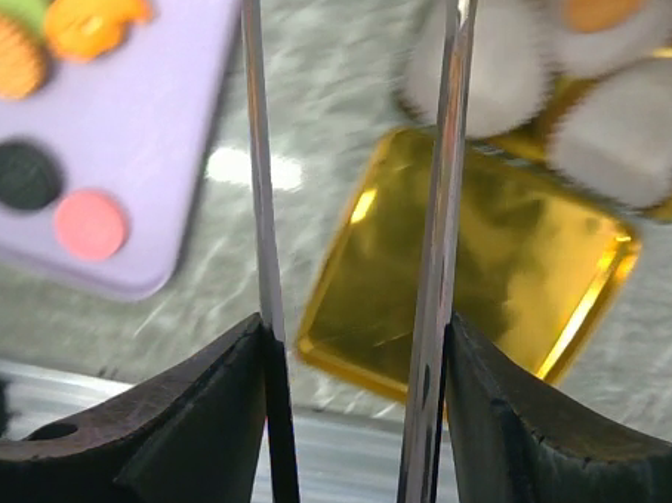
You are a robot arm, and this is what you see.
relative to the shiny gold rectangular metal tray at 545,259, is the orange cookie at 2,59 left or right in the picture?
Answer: Left.
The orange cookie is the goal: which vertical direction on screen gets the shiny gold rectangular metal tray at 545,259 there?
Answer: Up.
